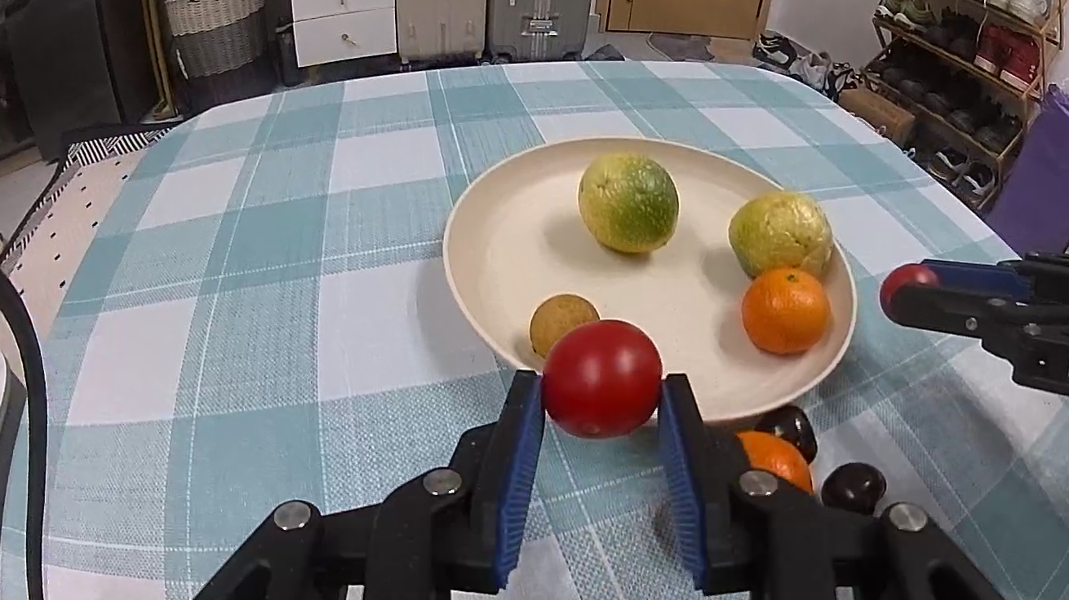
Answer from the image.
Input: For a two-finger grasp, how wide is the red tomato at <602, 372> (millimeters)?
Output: Around 28 millimeters
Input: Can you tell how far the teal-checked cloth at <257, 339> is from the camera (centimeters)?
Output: Around 18.7 centimeters
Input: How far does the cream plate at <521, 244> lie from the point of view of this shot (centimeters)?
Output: Around 25.0 centimeters
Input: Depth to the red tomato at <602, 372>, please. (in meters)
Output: Around 0.112 meters
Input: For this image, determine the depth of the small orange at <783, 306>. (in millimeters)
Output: Around 199 millimeters
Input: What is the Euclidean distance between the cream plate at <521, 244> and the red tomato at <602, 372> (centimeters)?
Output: Around 14.8 centimeters
